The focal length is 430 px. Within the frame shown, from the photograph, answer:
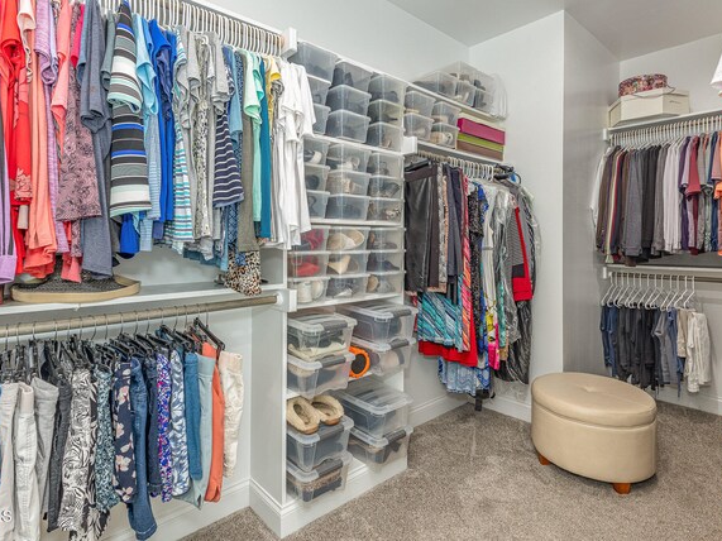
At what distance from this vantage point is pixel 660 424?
2.70 m

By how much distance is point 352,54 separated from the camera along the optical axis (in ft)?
7.77

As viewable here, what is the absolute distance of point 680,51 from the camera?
9.81 feet

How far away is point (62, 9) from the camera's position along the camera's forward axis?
1169mm

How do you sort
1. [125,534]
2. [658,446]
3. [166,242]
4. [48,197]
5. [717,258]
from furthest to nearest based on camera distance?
[717,258] > [658,446] > [125,534] > [166,242] > [48,197]

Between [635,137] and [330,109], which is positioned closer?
[330,109]

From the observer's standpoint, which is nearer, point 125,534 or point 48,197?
point 48,197

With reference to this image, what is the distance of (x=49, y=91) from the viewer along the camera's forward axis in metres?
1.14

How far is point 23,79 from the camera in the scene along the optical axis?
1.10 metres

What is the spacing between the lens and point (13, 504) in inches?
43.6

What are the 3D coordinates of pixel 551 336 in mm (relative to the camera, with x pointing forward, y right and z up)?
(2682, 1206, -419)

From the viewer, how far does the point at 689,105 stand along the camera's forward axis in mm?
2918

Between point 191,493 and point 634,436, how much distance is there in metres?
1.83

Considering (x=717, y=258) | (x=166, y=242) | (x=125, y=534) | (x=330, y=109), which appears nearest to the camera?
(x=166, y=242)

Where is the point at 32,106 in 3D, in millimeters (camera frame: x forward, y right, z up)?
(1121, -833, 416)

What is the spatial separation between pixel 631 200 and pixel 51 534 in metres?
3.34

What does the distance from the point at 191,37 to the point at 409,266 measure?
1383 mm

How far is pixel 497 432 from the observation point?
260cm

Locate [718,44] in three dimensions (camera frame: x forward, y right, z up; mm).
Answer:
(2816, 2401, 1514)

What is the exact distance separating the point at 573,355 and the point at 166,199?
255cm

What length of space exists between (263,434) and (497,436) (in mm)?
1429

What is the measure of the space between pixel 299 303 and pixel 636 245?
2.24m

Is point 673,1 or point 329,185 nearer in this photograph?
point 329,185
